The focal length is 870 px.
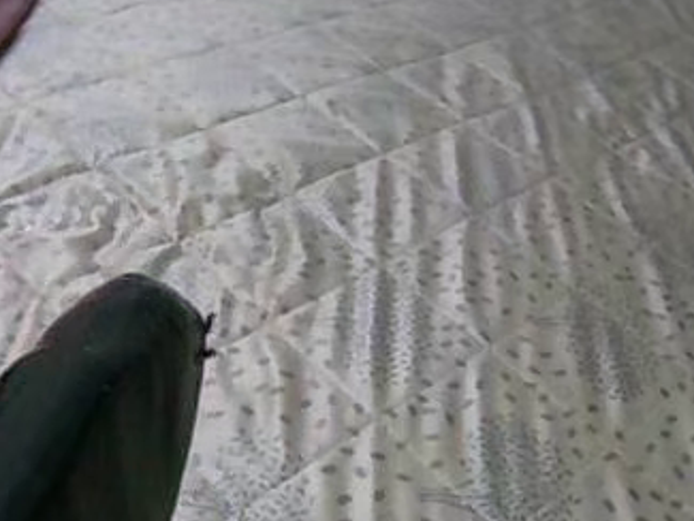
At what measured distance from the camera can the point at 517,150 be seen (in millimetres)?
744

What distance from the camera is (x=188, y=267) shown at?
1.927 ft

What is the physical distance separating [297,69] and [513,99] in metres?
0.202

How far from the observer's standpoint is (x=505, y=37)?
894 millimetres

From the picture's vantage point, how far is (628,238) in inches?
26.63

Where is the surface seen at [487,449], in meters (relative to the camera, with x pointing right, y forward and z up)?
(0.085, 0.506, -0.113)

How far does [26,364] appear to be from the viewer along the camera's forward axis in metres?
0.077

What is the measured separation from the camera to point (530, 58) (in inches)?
34.20

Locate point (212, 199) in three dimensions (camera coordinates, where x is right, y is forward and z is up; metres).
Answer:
(-0.097, 0.641, 0.044)

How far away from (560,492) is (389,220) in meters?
0.246

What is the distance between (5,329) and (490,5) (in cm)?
63.4

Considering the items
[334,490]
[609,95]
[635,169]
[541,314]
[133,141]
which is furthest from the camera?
[609,95]

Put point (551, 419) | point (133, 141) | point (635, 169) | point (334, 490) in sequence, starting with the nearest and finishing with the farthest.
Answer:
1. point (334, 490)
2. point (551, 419)
3. point (133, 141)
4. point (635, 169)

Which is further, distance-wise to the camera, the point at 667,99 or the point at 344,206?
the point at 667,99

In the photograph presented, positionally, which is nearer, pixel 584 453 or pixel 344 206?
pixel 584 453

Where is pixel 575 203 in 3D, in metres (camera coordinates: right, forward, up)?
(0.189, 0.699, 0.046)

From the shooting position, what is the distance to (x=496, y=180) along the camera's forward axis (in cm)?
70.7

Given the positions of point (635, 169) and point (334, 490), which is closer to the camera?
point (334, 490)

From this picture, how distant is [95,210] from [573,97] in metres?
0.462

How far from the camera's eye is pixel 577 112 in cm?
80.7

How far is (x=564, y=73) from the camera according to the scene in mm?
858

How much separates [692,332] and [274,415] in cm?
31.2

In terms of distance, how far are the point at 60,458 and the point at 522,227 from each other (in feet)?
2.036
